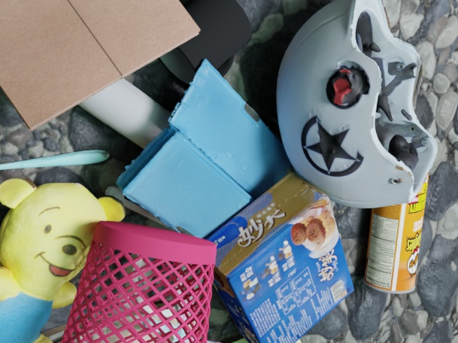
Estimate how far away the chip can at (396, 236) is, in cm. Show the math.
Edges: (425, 178), (412, 290)
True size across the view ≈ 16.5 cm
Size in pixels = √((425 − 412)² + (290 − 178)²) = 113 px
Focal length ≈ 690 px
Depth = focal length × true size ÷ size in pixels = 690 × 16.5 ÷ 113 = 100.8 cm
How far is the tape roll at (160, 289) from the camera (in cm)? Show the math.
Edges: (127, 287), (197, 287)
True size across the view ≈ 8.6 cm
Size in pixels = 197 − 127 = 70 px
Depth = focal length × true size ÷ size in pixels = 690 × 8.6 ÷ 70 = 84.8 cm
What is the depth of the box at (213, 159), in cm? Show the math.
Edges: (242, 96), (154, 218)
True size across the view ≈ 17.5 cm
Size in pixels = √((242 − 154)² + (218 − 96)²) = 150 px
Depth = focal length × true size ÷ size in pixels = 690 × 17.5 ÷ 150 = 80.5 cm
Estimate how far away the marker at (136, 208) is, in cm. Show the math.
Edges: (107, 187), (169, 228)
True size across the view ≈ 9.1 cm
Size in pixels = √((169 − 107)² + (228 − 187)²) = 74 px
Depth = focal length × true size ÷ size in pixels = 690 × 9.1 ÷ 74 = 84.9 cm
